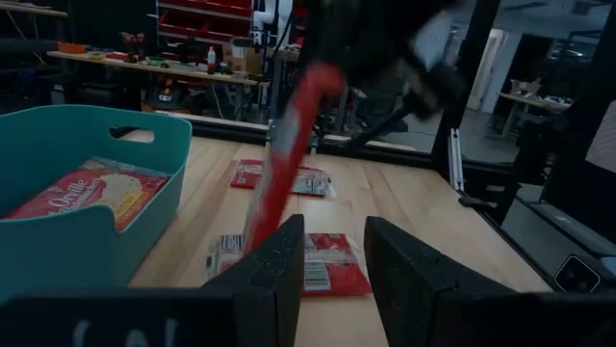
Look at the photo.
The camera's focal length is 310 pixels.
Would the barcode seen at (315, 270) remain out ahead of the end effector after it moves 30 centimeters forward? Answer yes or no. no
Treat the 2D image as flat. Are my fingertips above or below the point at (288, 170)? below
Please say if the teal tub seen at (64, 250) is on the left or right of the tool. left
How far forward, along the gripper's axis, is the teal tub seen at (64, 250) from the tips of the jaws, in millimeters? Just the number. 86
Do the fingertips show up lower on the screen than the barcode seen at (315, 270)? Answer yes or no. no
